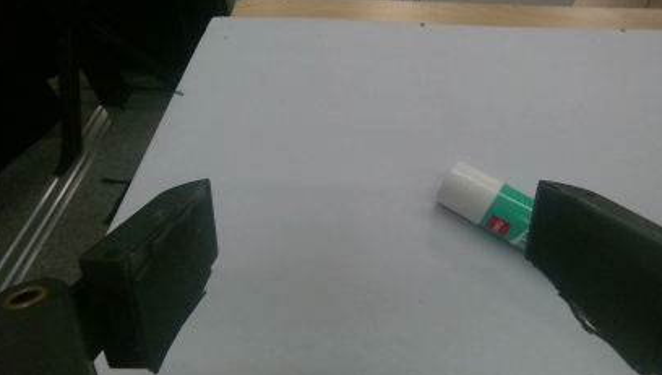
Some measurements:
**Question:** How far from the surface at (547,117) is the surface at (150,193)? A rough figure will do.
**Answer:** 0.27 m.

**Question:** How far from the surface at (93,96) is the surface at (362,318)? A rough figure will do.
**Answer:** 1.42 m.

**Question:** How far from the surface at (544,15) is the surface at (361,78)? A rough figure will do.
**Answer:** 0.29 m.

